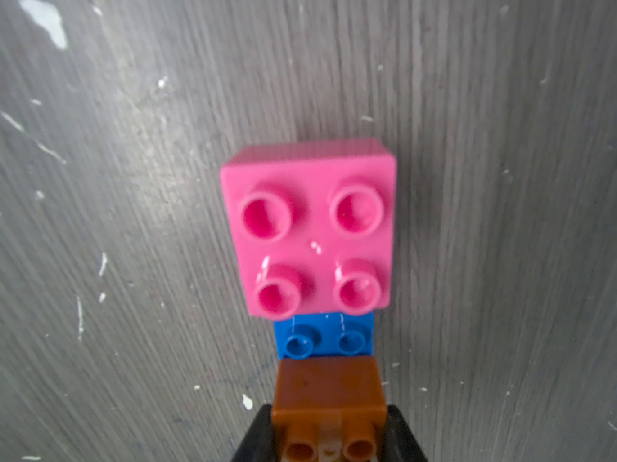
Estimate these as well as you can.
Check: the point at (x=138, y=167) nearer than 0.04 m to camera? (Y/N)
N
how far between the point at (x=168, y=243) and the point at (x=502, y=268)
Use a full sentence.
Taking depth into account, the point at (x=168, y=243) and the point at (x=502, y=268) are 114 mm apart.
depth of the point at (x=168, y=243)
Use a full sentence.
The distance from the camera to the point at (x=168, y=243) is 104 mm.
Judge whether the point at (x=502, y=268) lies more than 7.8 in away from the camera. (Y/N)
N
